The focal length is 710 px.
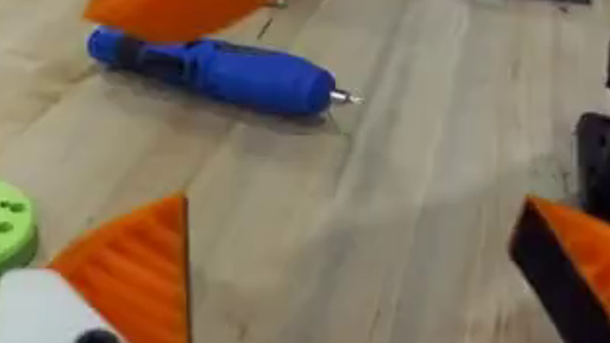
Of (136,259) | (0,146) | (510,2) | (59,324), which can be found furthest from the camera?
(510,2)

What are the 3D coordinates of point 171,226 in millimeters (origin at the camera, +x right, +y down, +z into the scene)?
(-31, 13, 166)

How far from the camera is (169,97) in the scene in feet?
1.862

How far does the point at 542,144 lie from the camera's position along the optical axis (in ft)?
1.892

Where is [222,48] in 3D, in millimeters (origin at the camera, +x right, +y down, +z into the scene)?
(-65, -96, 554)

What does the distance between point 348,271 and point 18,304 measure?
12.07 inches

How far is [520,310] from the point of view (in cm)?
42.2

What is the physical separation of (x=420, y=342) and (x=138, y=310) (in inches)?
10.82

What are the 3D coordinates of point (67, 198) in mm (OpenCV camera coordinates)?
(-154, 18, 446)

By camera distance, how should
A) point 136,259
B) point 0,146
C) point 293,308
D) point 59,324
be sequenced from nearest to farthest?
point 59,324, point 136,259, point 293,308, point 0,146

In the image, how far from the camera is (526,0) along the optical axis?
82.7cm

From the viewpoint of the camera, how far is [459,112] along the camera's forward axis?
602mm

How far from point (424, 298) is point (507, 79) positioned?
306mm

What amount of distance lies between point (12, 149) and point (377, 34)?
0.377 meters

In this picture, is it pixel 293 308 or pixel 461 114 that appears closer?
pixel 293 308

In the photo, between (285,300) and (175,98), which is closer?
(285,300)

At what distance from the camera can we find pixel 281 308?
395 mm

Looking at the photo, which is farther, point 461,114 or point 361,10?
point 361,10

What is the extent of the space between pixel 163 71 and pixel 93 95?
60mm

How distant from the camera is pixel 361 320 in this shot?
0.398 m

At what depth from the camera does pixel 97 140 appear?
0.505m

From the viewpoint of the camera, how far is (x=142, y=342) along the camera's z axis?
0.133m

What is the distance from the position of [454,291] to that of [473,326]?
1.07 inches
